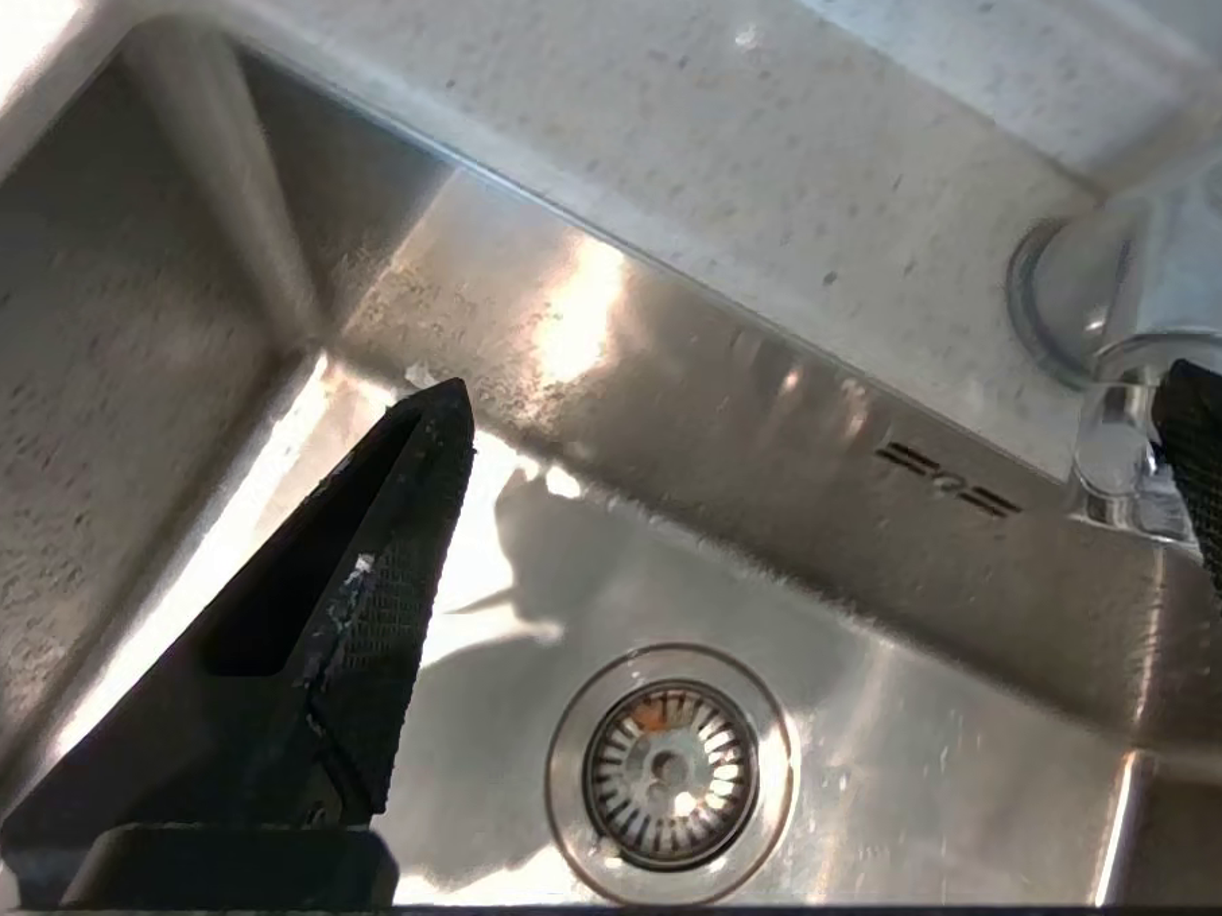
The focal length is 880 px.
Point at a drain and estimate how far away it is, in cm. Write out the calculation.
Location: (672, 772)
Endpoints: (547, 775), (792, 775)
Span in pixels = 792 - 547 = 245 px
Physical span ~ 12.2 cm
Distance = focal length * physical span / span in pixels = 880 * 12.2 / 245 = 43.8 cm
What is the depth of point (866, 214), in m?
0.255
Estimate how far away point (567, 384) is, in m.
0.350
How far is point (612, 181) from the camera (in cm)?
23.7
